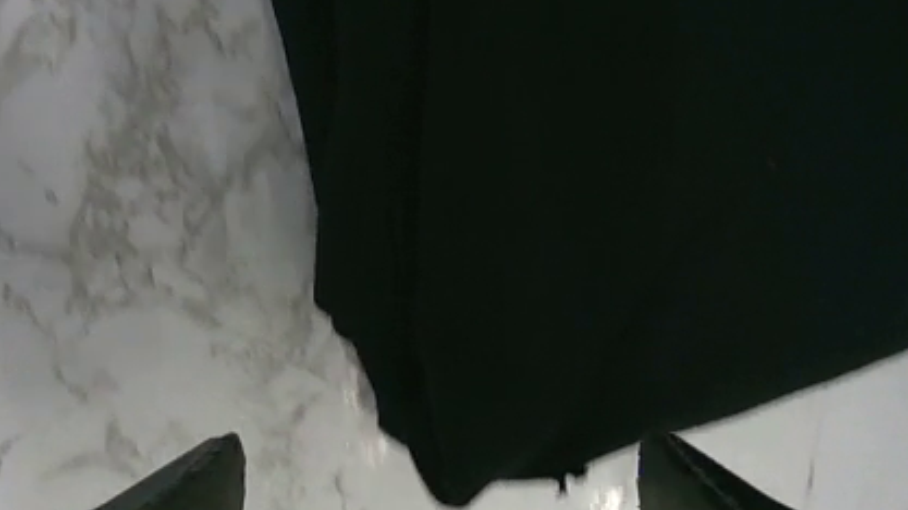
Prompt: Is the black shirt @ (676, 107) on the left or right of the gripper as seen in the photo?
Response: To reach the black shirt @ (676, 107), the hand has to go right.

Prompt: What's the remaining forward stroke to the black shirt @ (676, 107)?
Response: The fingertips would draw even with the black shirt @ (676, 107) after a forward move of 8.2cm.

